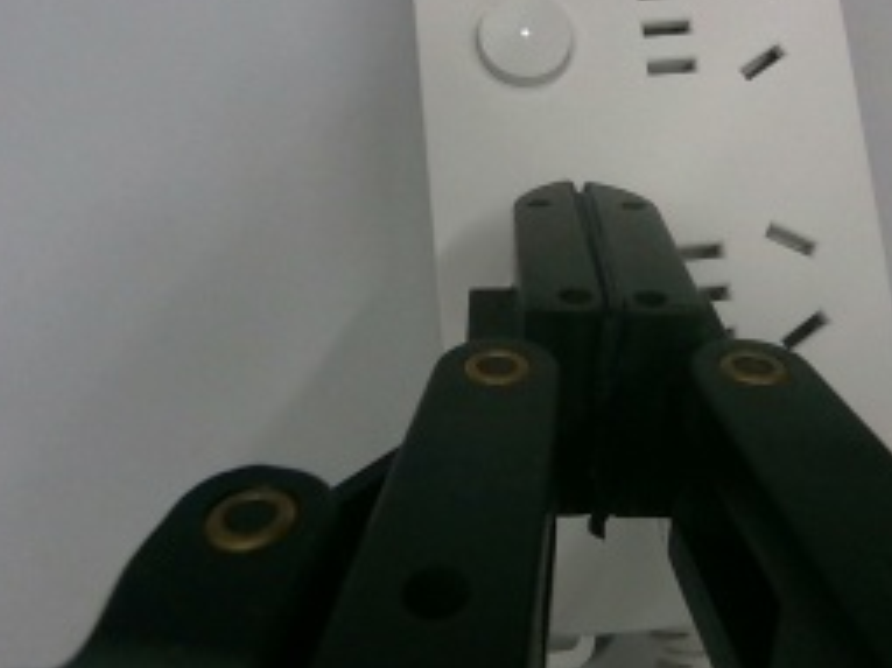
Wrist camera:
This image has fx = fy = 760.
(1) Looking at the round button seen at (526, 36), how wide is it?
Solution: 1.5 centimetres
